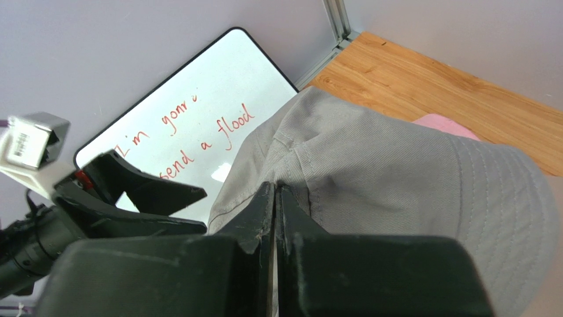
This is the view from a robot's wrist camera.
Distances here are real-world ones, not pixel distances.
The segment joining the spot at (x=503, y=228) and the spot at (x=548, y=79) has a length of 39 centimeters.
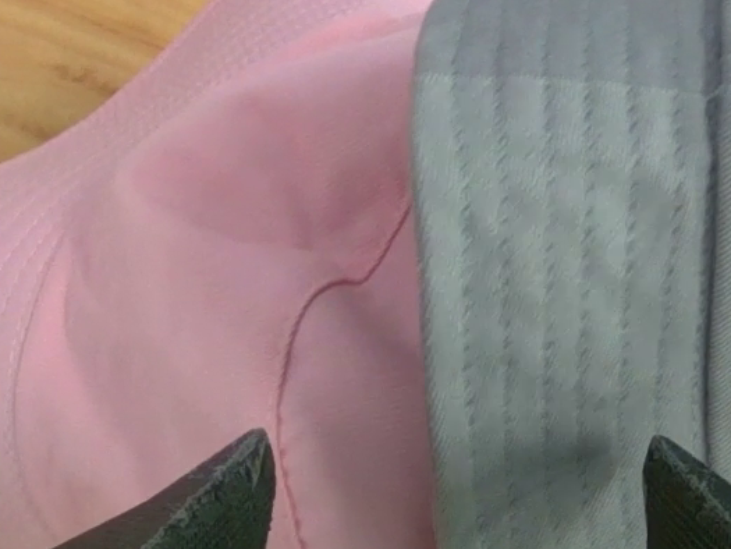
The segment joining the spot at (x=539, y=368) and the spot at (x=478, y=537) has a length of 3 centimeters.
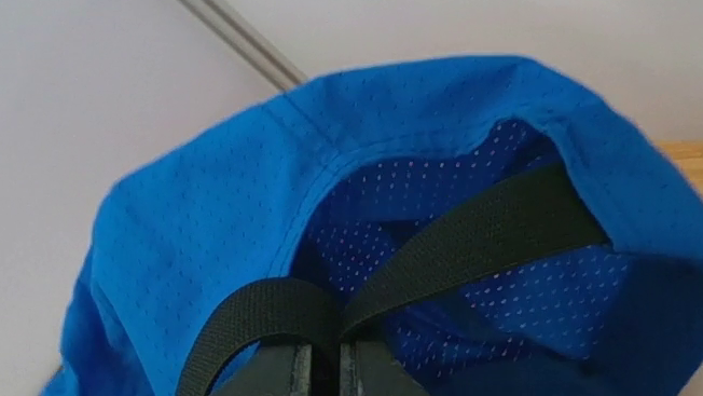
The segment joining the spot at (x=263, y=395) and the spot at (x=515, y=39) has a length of 58 centimeters.
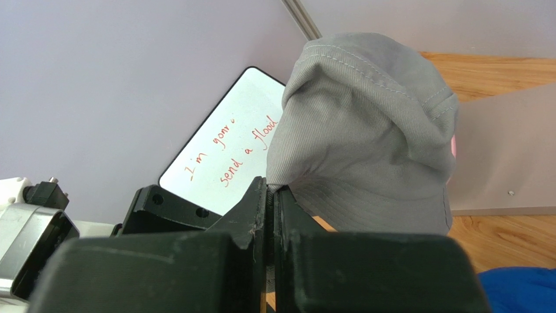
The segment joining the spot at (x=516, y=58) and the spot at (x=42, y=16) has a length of 91 centimeters.
